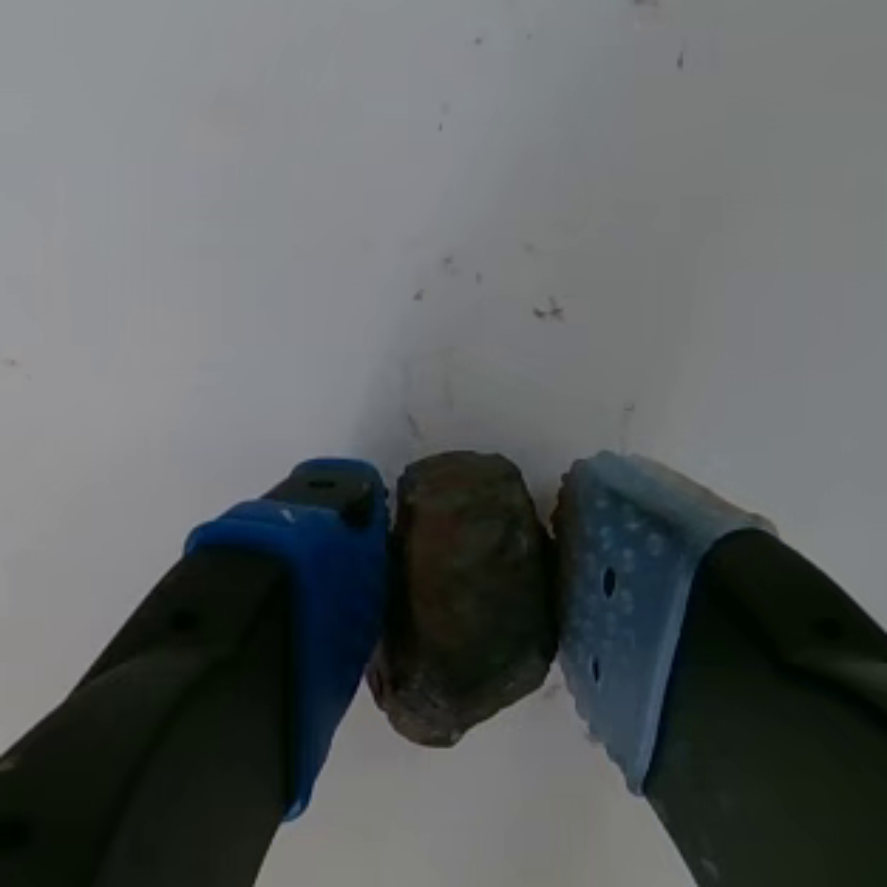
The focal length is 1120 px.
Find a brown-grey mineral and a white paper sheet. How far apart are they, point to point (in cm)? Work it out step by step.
Brown-grey mineral: at (463, 619), depth ≈ 11.9 cm
White paper sheet: at (21, 228), depth ≈ 11.1 cm
Offset across the image ≈ 6.0 cm
Depth offset = 11.9 - 11.1 = 0.8 cm
Straight-line distance = √(offset across the image² + depth offset²) = √(6.0² + 0.8²) = 6.1 cm
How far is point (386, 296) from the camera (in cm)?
11.3
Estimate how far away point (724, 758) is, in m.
0.103
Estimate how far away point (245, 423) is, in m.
0.117
